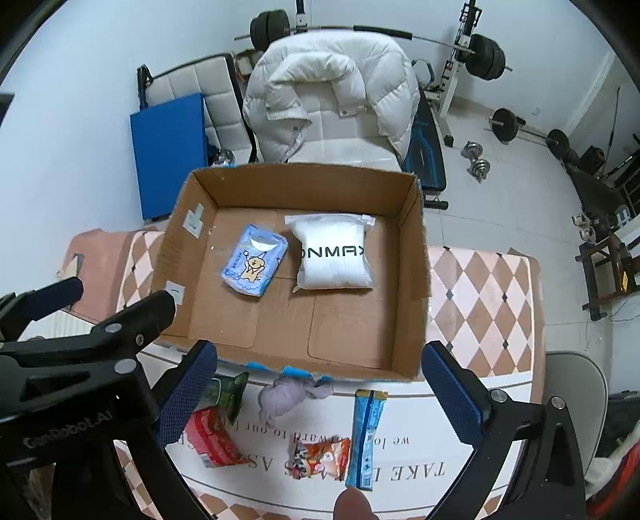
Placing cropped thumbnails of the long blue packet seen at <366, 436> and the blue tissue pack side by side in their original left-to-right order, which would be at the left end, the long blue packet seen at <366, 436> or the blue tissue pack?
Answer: the blue tissue pack
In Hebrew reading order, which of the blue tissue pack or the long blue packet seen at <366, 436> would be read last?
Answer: the blue tissue pack
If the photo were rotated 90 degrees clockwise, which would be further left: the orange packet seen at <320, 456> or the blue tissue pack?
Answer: the orange packet
